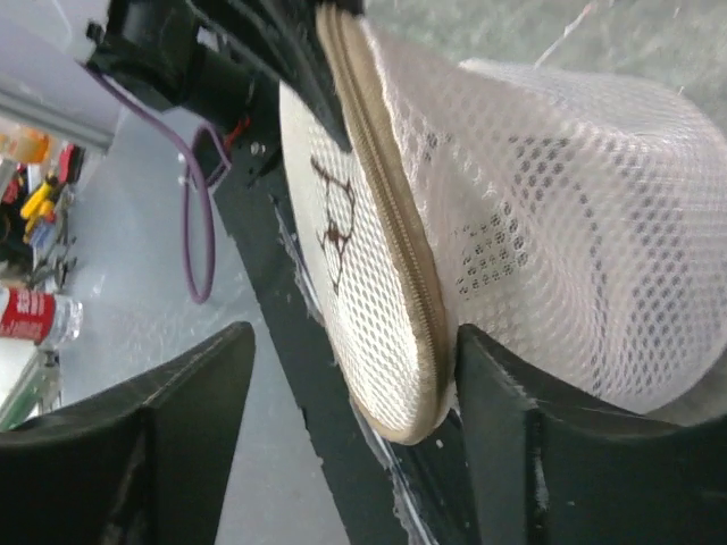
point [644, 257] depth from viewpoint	15.7 centimeters
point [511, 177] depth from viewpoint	14.1 centimeters
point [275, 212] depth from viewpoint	41.9 centimeters
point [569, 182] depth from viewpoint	14.8 centimeters
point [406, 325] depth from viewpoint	14.4 centimeters
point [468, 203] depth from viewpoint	13.6 centimeters
